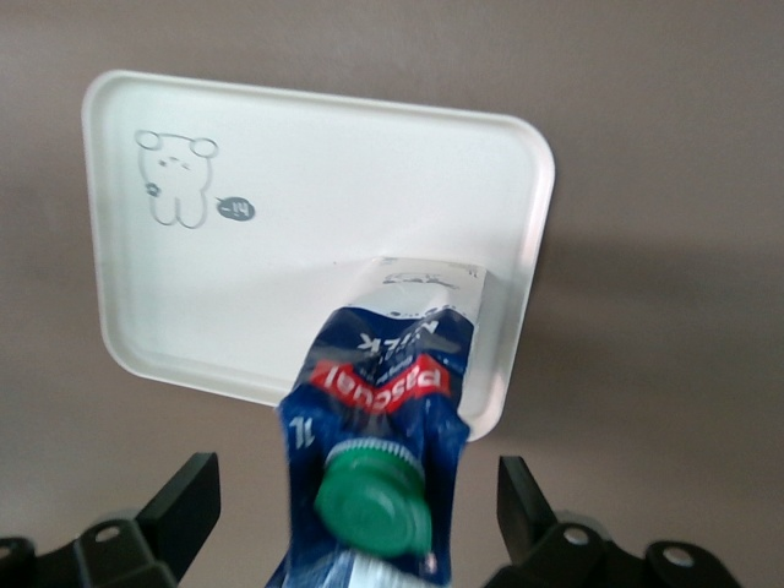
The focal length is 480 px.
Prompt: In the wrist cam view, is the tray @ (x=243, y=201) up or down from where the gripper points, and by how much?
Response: 10.5 centimeters up

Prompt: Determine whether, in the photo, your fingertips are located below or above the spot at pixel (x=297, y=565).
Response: Above

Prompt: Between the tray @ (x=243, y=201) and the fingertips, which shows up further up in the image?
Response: The tray @ (x=243, y=201)

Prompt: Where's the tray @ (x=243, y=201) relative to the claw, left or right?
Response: Left

